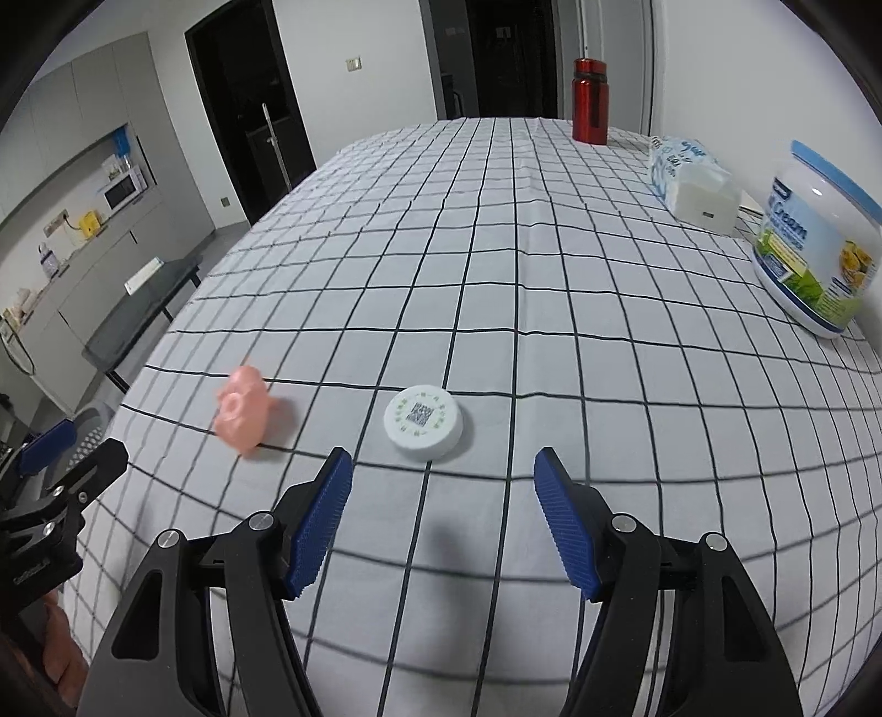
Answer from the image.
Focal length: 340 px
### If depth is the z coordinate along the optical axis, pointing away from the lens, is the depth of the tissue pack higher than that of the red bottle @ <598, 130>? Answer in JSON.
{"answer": "no"}

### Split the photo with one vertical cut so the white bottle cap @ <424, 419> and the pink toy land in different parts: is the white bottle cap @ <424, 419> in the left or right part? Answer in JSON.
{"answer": "right"}

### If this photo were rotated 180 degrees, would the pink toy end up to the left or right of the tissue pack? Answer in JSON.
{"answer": "right"}

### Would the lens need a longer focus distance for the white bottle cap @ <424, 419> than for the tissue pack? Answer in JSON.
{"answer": "no"}

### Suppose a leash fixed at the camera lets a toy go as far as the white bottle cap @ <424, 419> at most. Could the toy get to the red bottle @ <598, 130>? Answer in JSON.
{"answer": "no"}

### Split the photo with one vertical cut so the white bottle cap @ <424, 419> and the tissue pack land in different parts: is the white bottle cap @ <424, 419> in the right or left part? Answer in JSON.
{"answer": "left"}

